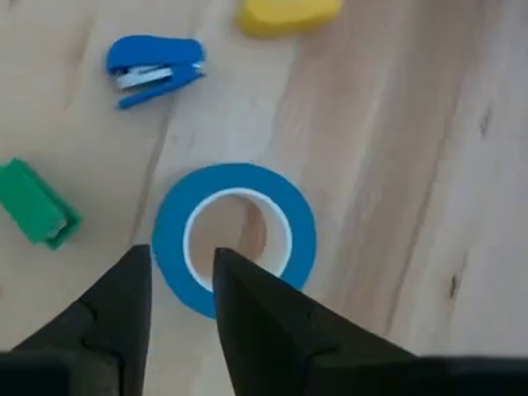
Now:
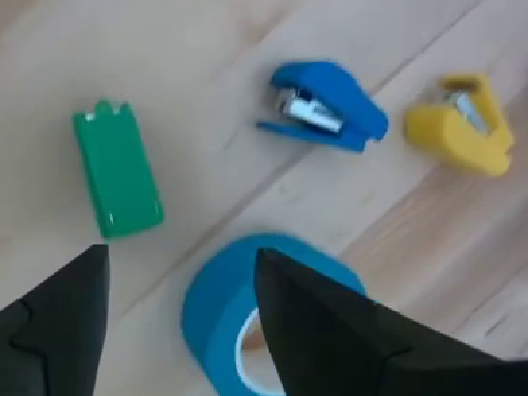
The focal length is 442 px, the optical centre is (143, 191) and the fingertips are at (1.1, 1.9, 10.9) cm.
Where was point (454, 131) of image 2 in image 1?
[264, 10]
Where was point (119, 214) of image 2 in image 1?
[32, 227]
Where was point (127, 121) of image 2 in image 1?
[18, 168]
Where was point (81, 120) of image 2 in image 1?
out of view
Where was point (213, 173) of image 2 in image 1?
[113, 159]
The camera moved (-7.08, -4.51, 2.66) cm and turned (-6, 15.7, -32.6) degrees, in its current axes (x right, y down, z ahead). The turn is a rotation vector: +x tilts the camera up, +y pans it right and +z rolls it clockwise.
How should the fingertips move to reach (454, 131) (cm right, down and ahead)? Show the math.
In image 1: (264, 10)
Lens distortion: small
Without the rotation = (264, 10) rotated by (6, -15.7, 32.6) degrees = (236, 30)
Shift in x = 236 − 454 = -218 px
Pixels from centre = 236 − 143 = 93 px
Depth = (focal length × move right − pixels from centre × move ahead) / shift = (442 × (-7.08) − 93 × 2.66) / (-218) = (-3129.36 − 247.38) / (-218) = -3376.74 / (-218) = 15.5 cm
Right of the camera = (x − centre x) × depth / focal length = (454 − 143) × 15.5 / 442 = 10.9 cm
Down from the camera = (y − centre y) × depth / focal length = (131 − 191) × 15.5 / 442 = -2.1 cm
From the fingertips = (right, down, depth) − fingertips = (10.9, -2.1, 15.5) − (1.1, 1.9, 10.9) = (9.8, -4.0, 4.6) cm
If I closed now, would that point be between the fingertips? no
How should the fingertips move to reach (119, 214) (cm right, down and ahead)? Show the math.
In image 1: (32, 227)
Lens distortion: small
Without the rotation = (32, 227) rotated by (6, -15.7, 32.6) degrees = (-93, 74)
Shift in x = -93 − 119 = -212 px
Pixels from centre = -93 − 143 = -236 px
Depth = (focal length × move right − pixels from centre × move ahead) / shift = (442 × (-7.08) − (-236) × 2.66) / (-212) = (-3129.36 − (-627.76)) / (-212) = -2501.6 / (-212) = 11.8 cm
Right of the camera = (x − centre x) × depth / focal length = (119 − 143) × 11.8 / 442 = -0.6 cm
Down from the camera = (y − centre y) × depth / focal length = (214 − 191) × 11.8 / 442 = 0.6 cm
From the fingertips = (right, down, depth) − fingertips = (-0.6, 0.6, 11.8) − (1.1, 1.9, 10.9) = (-1.7, -1.3, 0.9) cm
If I closed now, would that point be between the fingertips? maybe
